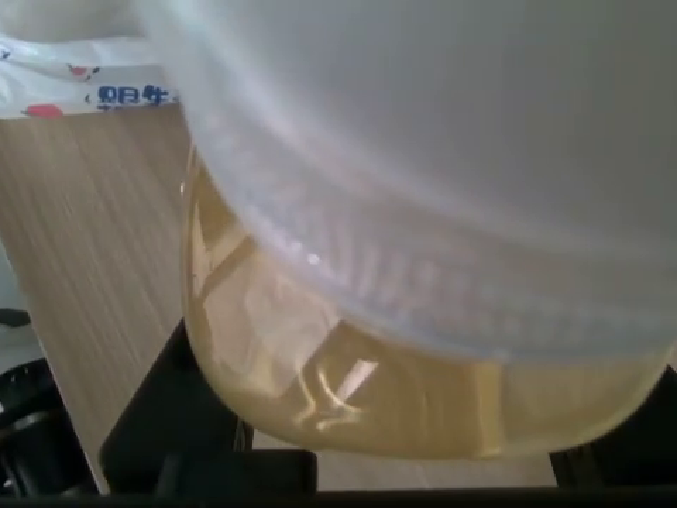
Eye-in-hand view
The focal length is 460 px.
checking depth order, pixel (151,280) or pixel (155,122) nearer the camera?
pixel (151,280)
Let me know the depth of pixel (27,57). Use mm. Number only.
362
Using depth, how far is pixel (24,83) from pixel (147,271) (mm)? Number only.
185
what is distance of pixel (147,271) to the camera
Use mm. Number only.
371
